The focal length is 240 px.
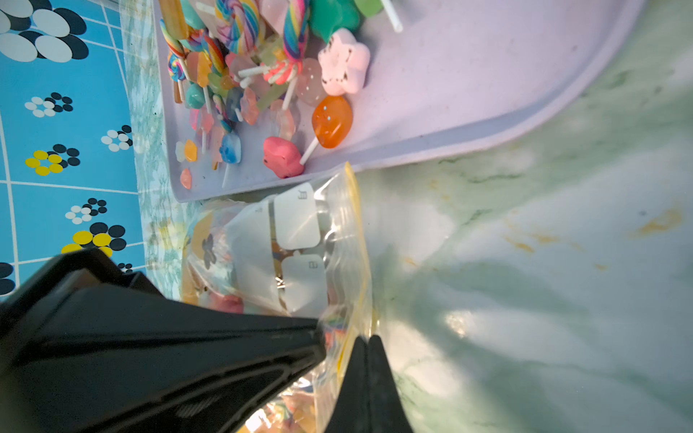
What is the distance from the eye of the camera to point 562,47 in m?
0.066

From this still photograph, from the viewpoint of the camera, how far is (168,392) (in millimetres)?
71

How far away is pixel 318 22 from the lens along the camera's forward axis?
0.105m

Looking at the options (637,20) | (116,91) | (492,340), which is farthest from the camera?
(116,91)

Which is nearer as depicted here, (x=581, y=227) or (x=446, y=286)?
(x=581, y=227)

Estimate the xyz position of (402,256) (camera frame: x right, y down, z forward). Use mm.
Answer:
(19, 18, 106)

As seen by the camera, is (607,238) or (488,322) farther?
(488,322)

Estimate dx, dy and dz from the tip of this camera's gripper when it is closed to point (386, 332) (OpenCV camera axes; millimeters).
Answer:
(12, 3, 19)

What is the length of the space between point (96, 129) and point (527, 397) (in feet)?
2.724

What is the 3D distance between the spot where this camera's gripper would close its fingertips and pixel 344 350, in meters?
0.012

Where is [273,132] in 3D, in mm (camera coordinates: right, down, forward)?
(-56, -48, 156)

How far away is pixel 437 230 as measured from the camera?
9.6 cm

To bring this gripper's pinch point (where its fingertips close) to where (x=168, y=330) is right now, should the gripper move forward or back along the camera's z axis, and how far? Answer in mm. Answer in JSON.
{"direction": "back", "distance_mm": 18}

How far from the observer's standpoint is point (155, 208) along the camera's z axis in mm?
426

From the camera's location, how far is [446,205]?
0.304 ft

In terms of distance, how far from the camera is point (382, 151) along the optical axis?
4.07 inches

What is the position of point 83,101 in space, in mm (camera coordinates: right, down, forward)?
(-606, -224, 529)

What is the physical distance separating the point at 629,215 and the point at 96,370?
148 mm

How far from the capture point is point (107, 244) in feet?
1.829

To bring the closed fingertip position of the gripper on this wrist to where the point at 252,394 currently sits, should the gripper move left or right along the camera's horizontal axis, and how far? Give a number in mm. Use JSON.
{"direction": "left", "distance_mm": 41}

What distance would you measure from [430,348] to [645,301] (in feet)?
0.219

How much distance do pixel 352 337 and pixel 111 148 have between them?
2.484 feet

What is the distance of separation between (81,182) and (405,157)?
0.766 meters

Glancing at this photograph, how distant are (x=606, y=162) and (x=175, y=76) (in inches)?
13.06

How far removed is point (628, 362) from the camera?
0.212 ft

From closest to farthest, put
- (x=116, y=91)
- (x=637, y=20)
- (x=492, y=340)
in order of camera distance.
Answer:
(x=637, y=20) < (x=492, y=340) < (x=116, y=91)

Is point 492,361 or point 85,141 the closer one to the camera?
point 492,361
